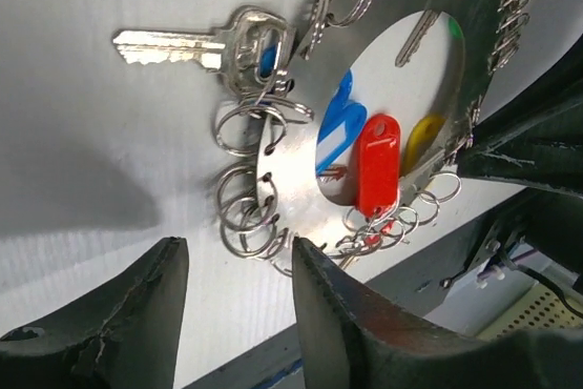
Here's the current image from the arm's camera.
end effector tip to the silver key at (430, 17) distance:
11.8 centimetres
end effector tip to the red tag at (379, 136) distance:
8.8 centimetres
